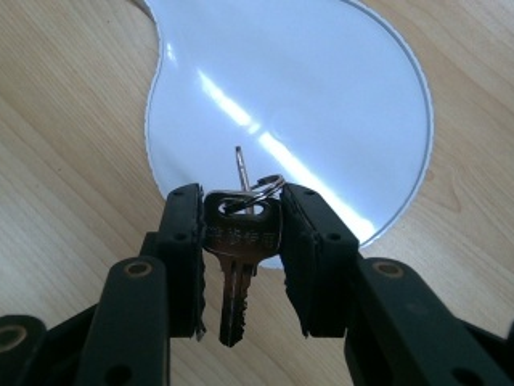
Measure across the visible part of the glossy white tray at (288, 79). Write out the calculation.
Real size ≈ 17.1 cm
Opposite edges: (146, 122), (432, 122)
Size in pixels = 432 − 146 = 286 px
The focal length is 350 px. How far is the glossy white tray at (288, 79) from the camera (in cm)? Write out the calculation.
Distance from the camera = focal length × real size / size in pixels = 350 × 17.1 / 286 = 20.9 cm
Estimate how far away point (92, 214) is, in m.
0.226
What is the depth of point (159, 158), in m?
0.213
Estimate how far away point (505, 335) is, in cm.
20.8
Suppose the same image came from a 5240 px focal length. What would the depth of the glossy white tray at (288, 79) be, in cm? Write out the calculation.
Distance from the camera = focal length × real size / size in pixels = 5240 × 17.1 / 286 = 313.3 cm
